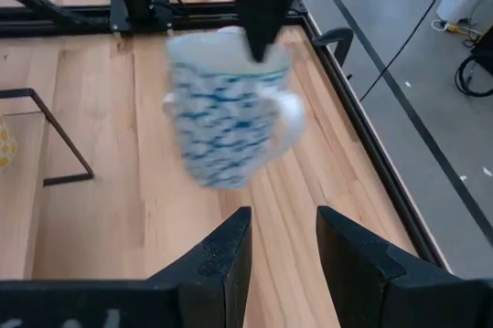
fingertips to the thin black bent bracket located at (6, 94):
32.9 cm
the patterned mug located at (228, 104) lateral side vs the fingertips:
left
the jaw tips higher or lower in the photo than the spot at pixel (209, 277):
higher
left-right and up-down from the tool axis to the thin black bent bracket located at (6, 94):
left: 26.0 cm and up: 2.1 cm
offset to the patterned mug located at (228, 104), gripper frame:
left: 3.2 cm, up: 2.5 cm and forward: 10.9 cm
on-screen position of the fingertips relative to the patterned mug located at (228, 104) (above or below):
below
